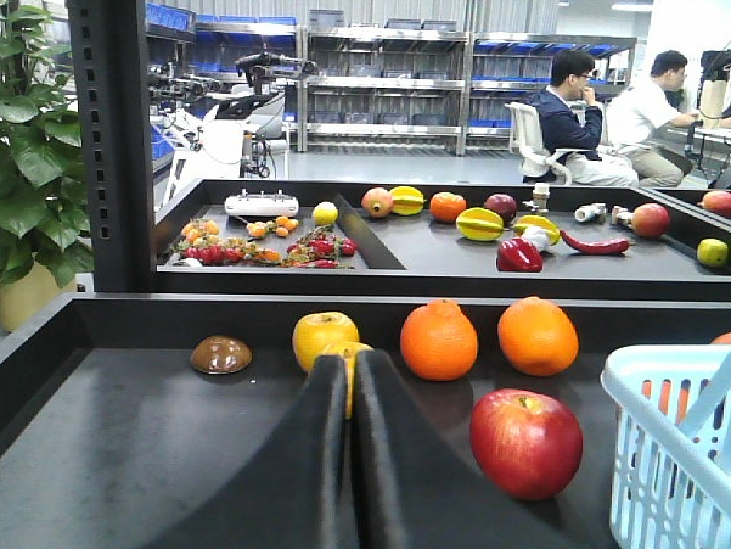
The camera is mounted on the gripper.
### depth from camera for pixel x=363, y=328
32.1 in

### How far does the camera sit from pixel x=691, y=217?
53.8 in

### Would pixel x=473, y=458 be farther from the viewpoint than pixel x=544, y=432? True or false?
True

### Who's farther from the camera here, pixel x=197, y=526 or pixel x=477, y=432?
Pixel x=477, y=432

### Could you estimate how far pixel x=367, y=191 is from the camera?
62.2 in

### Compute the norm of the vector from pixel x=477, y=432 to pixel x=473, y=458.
2.8 in

